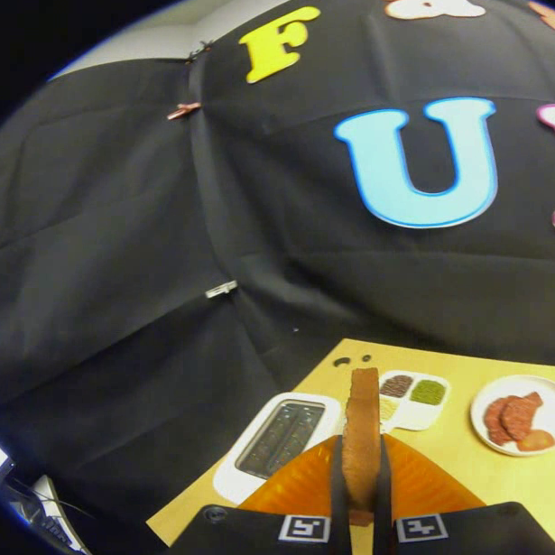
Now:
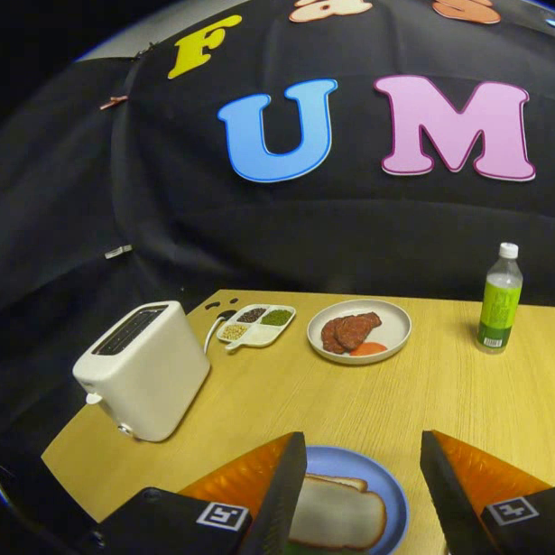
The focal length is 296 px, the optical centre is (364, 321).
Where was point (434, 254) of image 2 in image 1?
out of view
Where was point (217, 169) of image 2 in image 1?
[343, 202]
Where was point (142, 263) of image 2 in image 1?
[249, 302]
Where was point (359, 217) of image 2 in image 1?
[522, 277]
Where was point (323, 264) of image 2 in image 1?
[474, 324]
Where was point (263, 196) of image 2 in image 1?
[405, 242]
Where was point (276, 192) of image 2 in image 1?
[423, 239]
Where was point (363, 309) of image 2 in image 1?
[525, 388]
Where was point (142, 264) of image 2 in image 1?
[249, 303]
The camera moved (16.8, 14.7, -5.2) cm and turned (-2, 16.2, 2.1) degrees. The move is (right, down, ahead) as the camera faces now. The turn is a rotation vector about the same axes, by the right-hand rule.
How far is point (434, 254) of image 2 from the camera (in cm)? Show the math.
Match in image 1: out of view, so can't triangulate
Estimated depth ≈ 66.4 cm
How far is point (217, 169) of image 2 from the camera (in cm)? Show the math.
Match in image 1: (343, 202)
Lens distortion: too large to triangulate
Estimated depth ≈ 63.9 cm
